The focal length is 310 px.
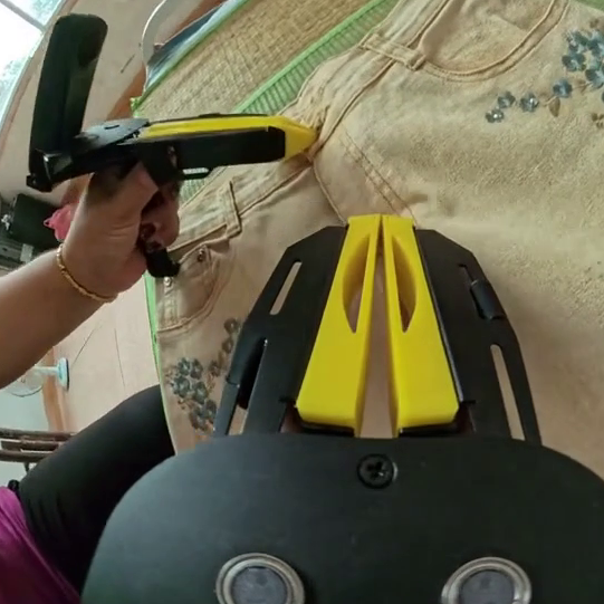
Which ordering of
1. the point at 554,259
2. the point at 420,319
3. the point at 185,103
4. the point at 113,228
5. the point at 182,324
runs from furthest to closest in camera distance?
the point at 185,103 > the point at 182,324 > the point at 113,228 > the point at 554,259 > the point at 420,319

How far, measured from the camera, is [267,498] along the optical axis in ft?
0.167

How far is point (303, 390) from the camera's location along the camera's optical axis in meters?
0.071

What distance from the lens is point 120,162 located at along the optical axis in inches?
6.30

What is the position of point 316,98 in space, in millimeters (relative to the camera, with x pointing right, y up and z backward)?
(5, 151, -206)

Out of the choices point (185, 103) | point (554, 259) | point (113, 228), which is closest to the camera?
point (554, 259)

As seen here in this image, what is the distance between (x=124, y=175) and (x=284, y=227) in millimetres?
107

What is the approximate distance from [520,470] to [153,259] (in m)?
0.251

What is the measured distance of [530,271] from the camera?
0.368 ft

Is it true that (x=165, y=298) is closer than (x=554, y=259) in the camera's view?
No

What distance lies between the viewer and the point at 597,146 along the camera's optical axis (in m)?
0.094

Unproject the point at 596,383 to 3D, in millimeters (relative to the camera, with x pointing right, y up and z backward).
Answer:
(118, -43, -93)

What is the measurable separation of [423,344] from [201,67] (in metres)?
0.465

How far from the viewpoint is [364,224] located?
108mm

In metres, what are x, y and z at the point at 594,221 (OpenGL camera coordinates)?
(0.131, 0.030, -0.097)

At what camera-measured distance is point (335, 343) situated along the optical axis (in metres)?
0.077

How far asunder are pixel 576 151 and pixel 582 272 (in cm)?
6.5

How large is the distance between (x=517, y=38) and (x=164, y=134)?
0.745 ft

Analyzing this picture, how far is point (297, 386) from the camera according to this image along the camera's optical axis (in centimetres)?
7.1

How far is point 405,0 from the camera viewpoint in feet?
0.541

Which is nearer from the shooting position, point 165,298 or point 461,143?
point 461,143

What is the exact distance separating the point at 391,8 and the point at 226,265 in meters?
0.258

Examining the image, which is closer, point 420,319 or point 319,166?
point 420,319
